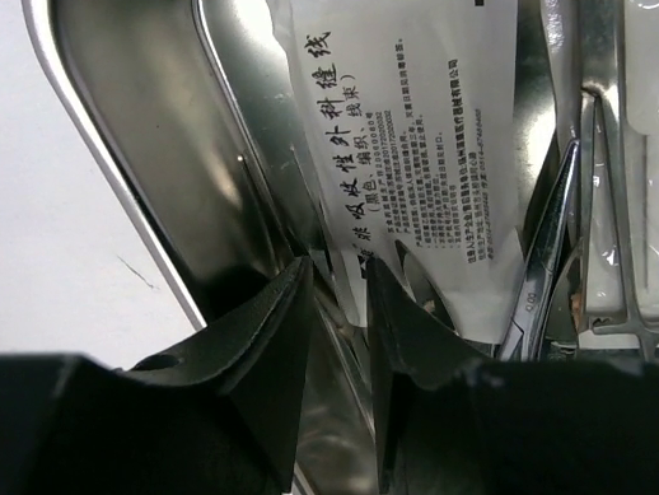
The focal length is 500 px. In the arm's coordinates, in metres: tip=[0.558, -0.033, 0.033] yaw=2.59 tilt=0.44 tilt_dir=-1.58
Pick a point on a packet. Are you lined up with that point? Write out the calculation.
Packet: pixel (398, 90)
Where the gripper would land: (340, 268)
Gap right in the picture ~ 0.016 m
Gap up in the picture ~ 0.056 m
Picture right, in the arm's axes = (cos(yaw), sin(yaw)) = (cos(2.59), sin(2.59)) = (-0.852, 0.524)
Picture up, in the arm's axes = (-sin(yaw), cos(yaw)) = (-0.524, -0.852)
Move = gap right * picture right + gap up * picture up = 0.016 * (-0.852, 0.524) + 0.056 * (-0.524, -0.852) = (-0.043, -0.039) m
Goal = tip + move = (0.558, -0.033) + (-0.043, -0.039) = (0.515, -0.072) m
Distance to move = sqrt((-0.043)**2 + (-0.039)**2) = 0.058 m
Lined up (within 0.02 m)? 0.058 >= 0.02, so no
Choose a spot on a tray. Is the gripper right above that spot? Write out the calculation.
Tray: pixel (118, 52)
Where the gripper would land: (340, 268)
Gap right in the picture ~ -0.040 m
Gap up in the picture ~ 0.066 m
Picture right, in the arm's axes = (cos(yaw), sin(yaw)) = (cos(2.59), sin(2.59)) = (-0.852, 0.524)
Picture up, in the arm's axes = (-sin(yaw), cos(yaw)) = (-0.524, -0.852)
Move = gap right * picture right + gap up * picture up = -0.040 * (-0.852, 0.524) + 0.066 * (-0.524, -0.852) = (-0.001, -0.077) m
Goal = tip + move = (0.558, -0.033) + (-0.001, -0.077) = (0.557, -0.110) m
Distance to move = sqrt((-0.001)**2 + (-0.077)**2) = 0.077 m
Lined up (within 0.02 m)? 0.077 >= 0.02, so no
